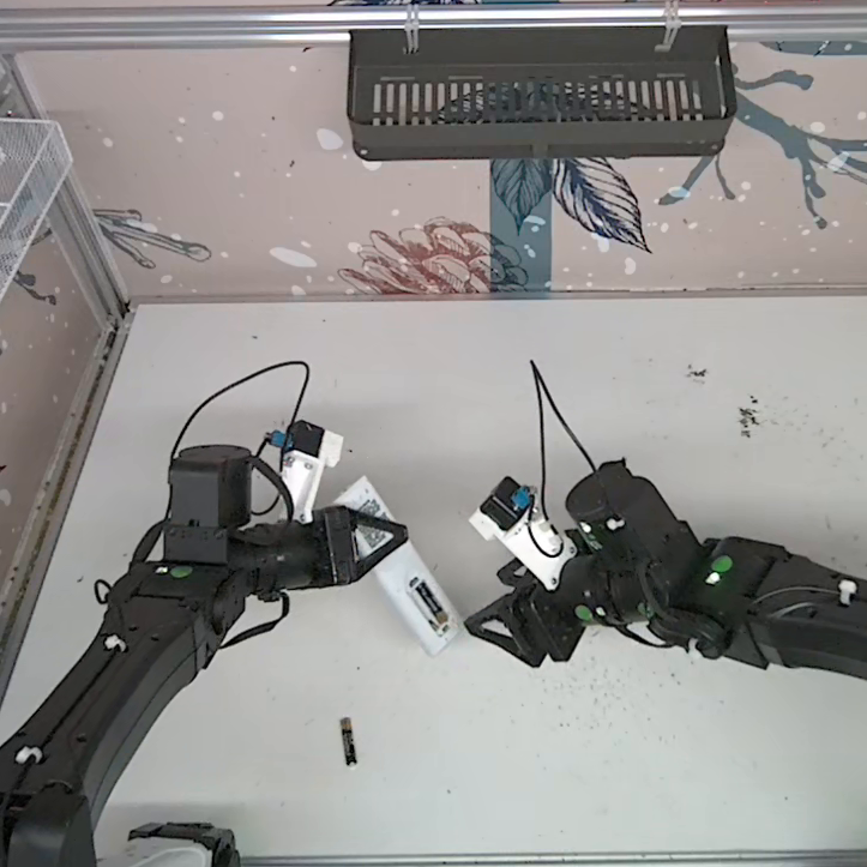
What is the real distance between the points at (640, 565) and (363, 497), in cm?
29.0
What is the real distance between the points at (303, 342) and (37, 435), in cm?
37.3
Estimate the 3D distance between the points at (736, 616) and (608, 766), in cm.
33.8
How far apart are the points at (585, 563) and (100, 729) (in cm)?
37.8
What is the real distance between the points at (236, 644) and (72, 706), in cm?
21.0
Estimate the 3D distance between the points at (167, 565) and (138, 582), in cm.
2.9
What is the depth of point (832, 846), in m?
0.793
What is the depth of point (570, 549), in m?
0.757
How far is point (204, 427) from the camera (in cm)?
67.5
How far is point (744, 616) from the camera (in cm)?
58.5
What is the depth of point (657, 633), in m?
0.619
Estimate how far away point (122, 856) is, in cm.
58.8
